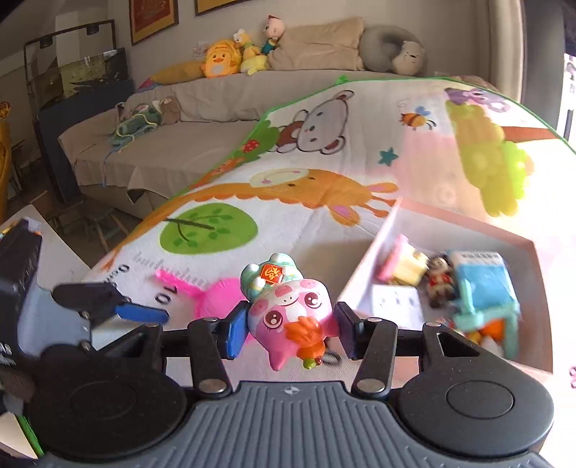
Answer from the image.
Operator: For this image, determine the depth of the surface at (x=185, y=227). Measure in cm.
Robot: 40.8 centimeters
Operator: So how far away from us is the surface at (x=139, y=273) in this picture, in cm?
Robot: 32.4 centimeters
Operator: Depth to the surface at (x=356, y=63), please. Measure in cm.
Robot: 98.4 centimeters
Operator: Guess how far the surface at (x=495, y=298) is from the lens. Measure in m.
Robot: 0.200 meters
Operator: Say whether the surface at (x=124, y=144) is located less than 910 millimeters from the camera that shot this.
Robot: No
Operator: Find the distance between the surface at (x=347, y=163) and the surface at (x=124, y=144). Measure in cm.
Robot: 131.8 centimeters
